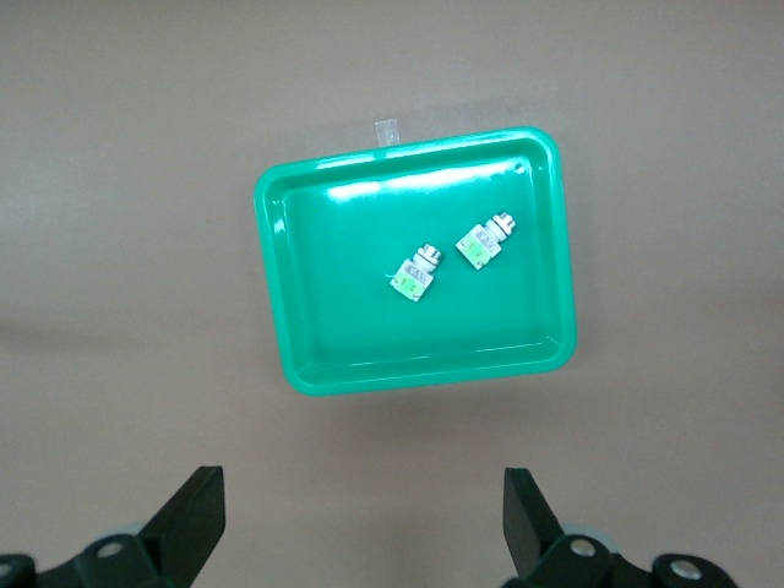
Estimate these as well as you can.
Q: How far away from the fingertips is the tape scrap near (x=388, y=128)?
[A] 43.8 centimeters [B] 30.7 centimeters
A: [A] 43.8 centimeters
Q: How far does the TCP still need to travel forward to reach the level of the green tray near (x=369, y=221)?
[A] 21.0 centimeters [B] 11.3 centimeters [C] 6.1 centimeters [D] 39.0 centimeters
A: [D] 39.0 centimeters
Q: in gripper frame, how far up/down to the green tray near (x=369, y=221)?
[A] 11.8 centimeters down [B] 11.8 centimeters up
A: [B] 11.8 centimeters up
